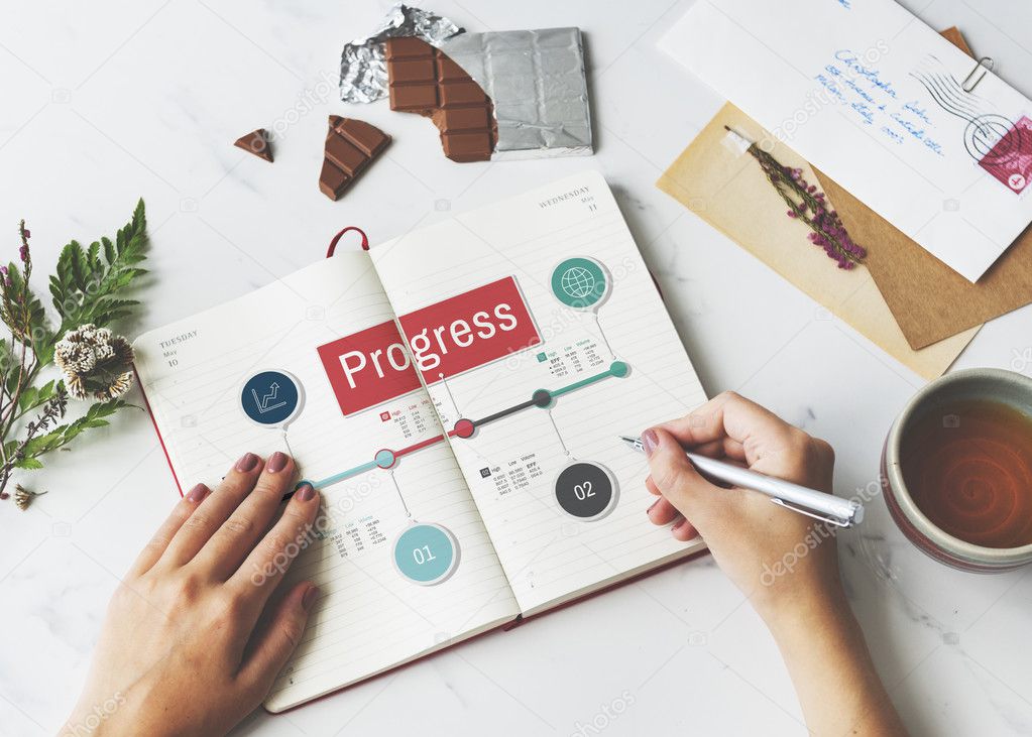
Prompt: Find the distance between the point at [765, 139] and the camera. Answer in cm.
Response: 68.8

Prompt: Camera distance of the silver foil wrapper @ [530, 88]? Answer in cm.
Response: 68.5

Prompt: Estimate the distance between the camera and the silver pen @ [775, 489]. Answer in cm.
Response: 56.6

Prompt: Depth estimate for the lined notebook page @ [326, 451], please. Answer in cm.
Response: 63.4

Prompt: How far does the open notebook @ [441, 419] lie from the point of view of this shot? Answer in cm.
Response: 63.8

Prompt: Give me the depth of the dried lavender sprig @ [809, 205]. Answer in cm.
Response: 67.7

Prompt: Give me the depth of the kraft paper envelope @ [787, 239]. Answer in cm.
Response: 67.6

